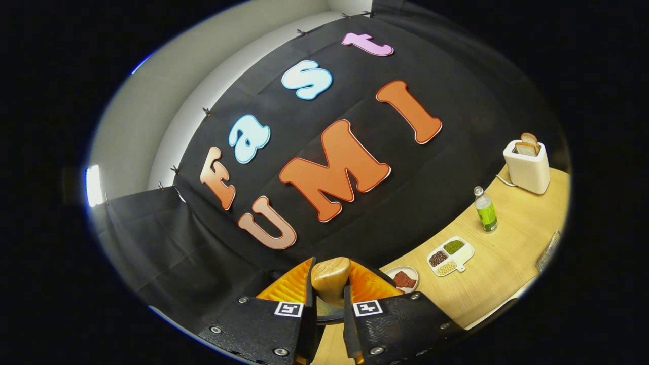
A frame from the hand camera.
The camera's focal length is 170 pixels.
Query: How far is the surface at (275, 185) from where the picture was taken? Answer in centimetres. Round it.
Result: The surface at (275, 185) sits about 68 centimetres away.
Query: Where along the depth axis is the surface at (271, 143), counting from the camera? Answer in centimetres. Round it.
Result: 64 centimetres, roughly.
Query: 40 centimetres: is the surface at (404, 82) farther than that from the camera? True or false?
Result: true
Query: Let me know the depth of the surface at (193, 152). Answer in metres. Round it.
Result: Roughly 0.74 metres from the viewpoint.
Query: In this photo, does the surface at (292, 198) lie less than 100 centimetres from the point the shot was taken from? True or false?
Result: true
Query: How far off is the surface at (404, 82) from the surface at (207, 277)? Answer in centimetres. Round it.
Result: It's about 141 centimetres.
